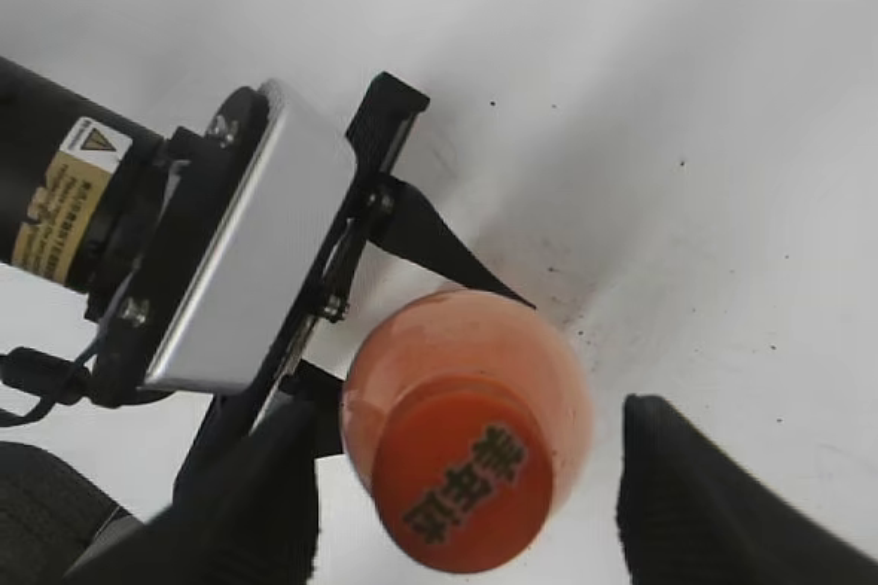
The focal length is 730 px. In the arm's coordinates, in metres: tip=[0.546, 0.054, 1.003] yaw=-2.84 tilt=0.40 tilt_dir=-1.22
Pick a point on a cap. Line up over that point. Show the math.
Cap: at (463, 481)
Where the gripper would land: (472, 455)
Gap right in the picture ≈ -0.002 m
Gap up in the picture ≈ -0.003 m
Picture right, in the arm's axes = (cos(yaw), sin(yaw)) = (cos(-2.84), sin(-2.84)) = (-0.955, -0.297)
Picture up, in the arm's axes = (-sin(yaw), cos(yaw)) = (0.297, -0.955)
Move = gap right × picture right + gap up × picture up = -0.002 × (-0.955, -0.297) + (-0.003) × (0.297, -0.955) = (0.001, 0.003) m
New position = tip + move = (0.546, 0.054) + (0.001, 0.003) = (0.547, 0.057) m
Distance to move = √(0.001² + 0.003²) = 0.003 m
Lined up to begin with (within 0.02 m)? 0.003 < 0.02, so yes
